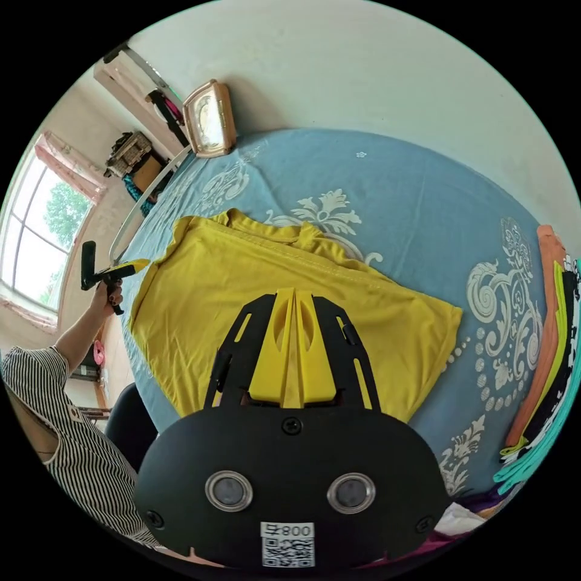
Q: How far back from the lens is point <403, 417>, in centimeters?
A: 15.6 cm.
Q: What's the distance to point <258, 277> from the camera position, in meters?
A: 0.301 m.
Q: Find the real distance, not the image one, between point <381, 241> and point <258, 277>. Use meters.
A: 0.222 m.
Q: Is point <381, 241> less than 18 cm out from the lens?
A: No.
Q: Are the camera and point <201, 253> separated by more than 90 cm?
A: No.
